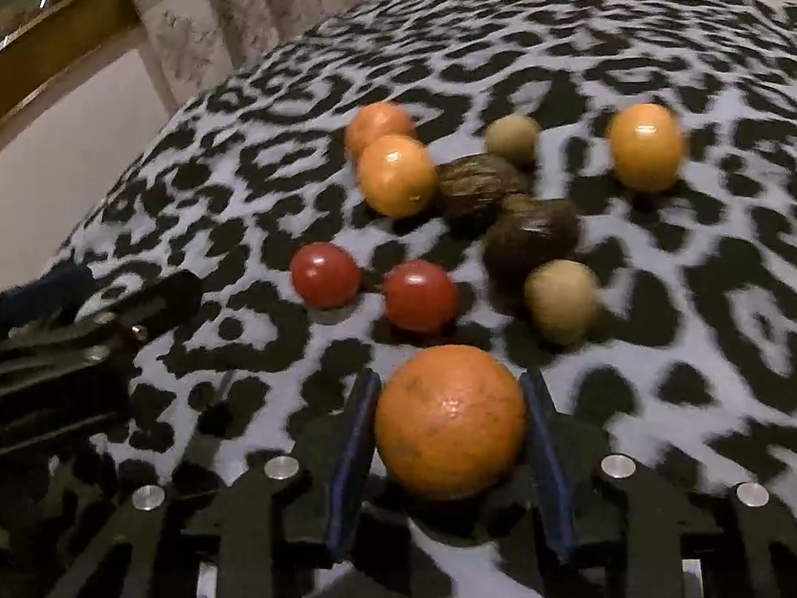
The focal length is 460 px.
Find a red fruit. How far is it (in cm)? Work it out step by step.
Position in the image: (325, 275)
Edge pixels: (291, 274), (360, 274)
Size in pixels = 360 − 291 = 69 px
True size ≈ 2.9 cm
Distance = focal length × true size / size in pixels = 460 × 2.9 / 69 = 19.3 cm
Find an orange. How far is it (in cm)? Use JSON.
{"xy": [452, 405], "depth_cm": 10.3}
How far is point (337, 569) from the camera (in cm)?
11.5
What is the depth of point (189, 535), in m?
0.06
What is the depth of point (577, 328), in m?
0.15
